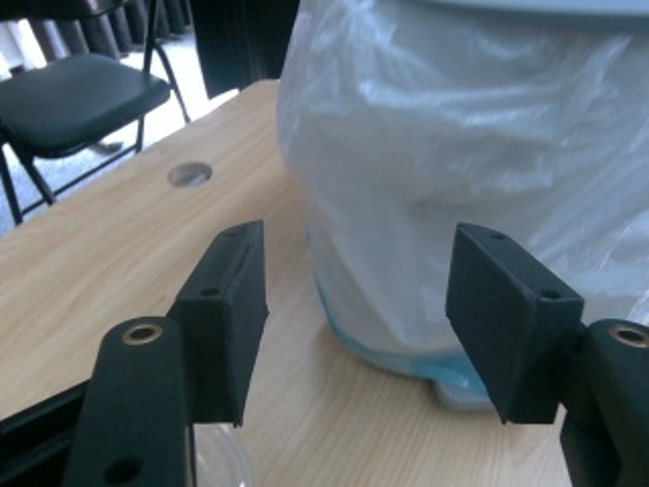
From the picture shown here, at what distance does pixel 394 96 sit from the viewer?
15.2 cm

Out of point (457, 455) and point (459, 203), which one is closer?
point (459, 203)

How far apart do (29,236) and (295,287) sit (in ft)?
0.875

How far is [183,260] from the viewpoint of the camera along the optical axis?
0.393 meters

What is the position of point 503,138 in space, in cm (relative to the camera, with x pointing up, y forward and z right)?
(3.7, 15.5, 6.3)

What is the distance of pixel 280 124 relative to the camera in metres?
0.219

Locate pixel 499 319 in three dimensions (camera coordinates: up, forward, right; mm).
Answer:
(-14, 83, 33)

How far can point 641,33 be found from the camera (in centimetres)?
13.4

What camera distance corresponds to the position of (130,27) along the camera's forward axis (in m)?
2.195

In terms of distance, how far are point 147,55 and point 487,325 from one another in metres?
1.207

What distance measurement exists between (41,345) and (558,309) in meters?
0.366

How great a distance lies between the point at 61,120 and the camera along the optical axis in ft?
2.952

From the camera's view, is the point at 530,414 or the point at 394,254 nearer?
the point at 530,414

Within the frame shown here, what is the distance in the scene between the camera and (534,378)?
0.077 meters

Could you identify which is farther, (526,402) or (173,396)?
(526,402)

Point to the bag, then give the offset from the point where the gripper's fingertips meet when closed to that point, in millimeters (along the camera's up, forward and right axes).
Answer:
(516, 153), offset (35, 48, 61)

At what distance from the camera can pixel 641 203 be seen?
17.3 centimetres

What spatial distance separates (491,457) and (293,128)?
0.232m
